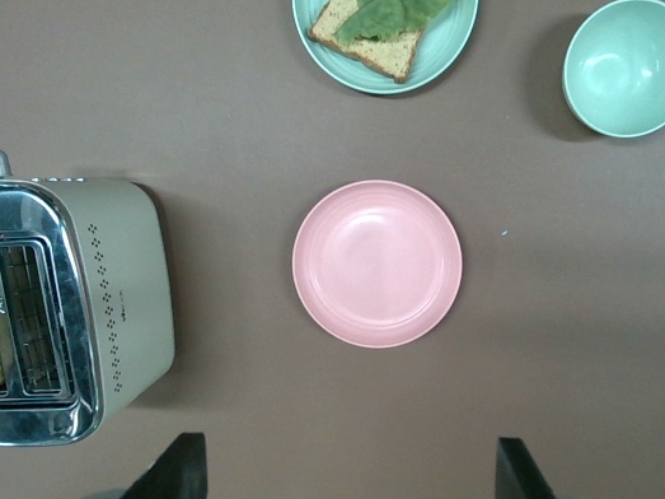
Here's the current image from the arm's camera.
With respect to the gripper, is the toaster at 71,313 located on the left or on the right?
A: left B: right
A
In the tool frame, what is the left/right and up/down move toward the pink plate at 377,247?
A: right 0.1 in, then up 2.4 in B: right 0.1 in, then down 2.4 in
A
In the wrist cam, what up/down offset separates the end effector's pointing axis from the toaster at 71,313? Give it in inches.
up 0.2 in
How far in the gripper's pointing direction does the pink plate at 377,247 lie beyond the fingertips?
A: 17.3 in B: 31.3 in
A
